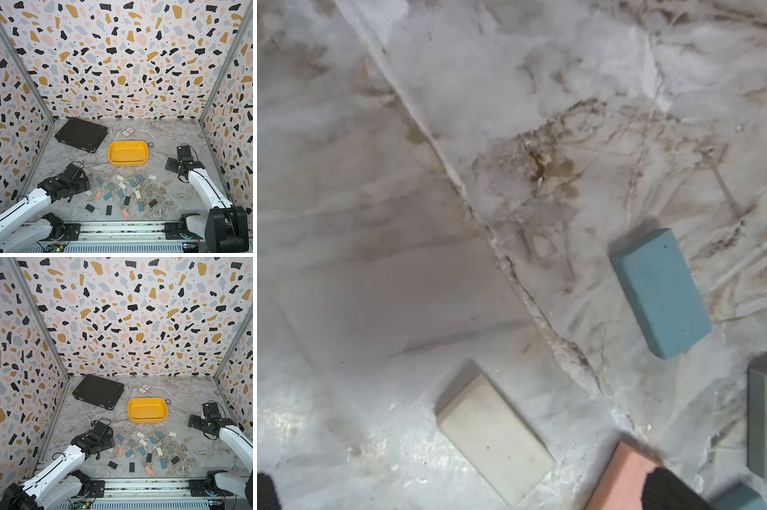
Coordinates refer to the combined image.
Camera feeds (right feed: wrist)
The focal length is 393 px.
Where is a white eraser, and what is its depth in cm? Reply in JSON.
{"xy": [494, 430], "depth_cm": 16.1}
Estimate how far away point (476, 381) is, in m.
0.16
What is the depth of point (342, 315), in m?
0.15
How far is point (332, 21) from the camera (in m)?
0.14
